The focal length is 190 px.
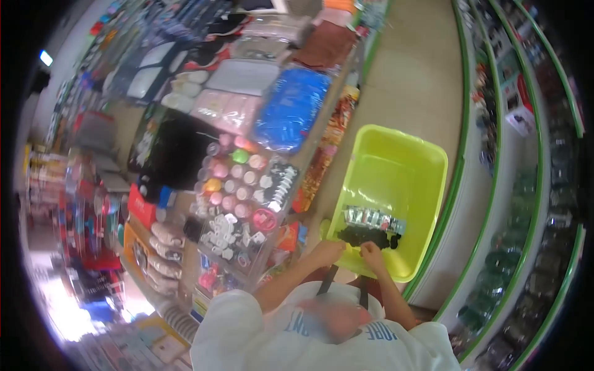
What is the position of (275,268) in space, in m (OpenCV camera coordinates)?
(-0.194, 0.629, 1.242)

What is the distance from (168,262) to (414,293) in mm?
1657

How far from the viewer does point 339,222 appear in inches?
36.18

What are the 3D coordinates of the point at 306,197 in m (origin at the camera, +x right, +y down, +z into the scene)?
(0.028, 0.107, 1.209)

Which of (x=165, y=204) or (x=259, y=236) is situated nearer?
(x=259, y=236)

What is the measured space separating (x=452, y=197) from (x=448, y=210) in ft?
0.35

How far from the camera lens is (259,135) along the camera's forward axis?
719 mm

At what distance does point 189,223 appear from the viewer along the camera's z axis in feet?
2.52

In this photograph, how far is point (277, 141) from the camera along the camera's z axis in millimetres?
700

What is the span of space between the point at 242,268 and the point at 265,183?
1.237 feet

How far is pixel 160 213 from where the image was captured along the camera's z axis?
2.706ft

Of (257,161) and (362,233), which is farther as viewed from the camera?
(362,233)

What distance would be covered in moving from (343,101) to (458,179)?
3.512 ft

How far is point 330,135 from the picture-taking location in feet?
4.12

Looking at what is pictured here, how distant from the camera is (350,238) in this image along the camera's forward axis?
2.902 ft

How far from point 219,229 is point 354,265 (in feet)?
1.88

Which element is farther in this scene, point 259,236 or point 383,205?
point 383,205

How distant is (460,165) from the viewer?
1.08 meters

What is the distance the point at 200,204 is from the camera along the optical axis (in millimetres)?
789

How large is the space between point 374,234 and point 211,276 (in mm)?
819

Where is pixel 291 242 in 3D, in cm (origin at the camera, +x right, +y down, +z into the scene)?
(-7.3, 41.2, 122.1)
